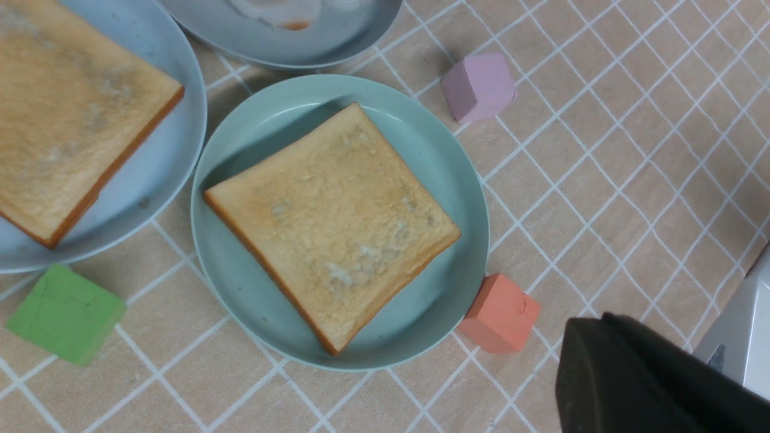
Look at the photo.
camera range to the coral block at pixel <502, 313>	13 inches.
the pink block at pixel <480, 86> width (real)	2 inches.
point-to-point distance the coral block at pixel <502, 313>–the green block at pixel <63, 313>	9 inches.
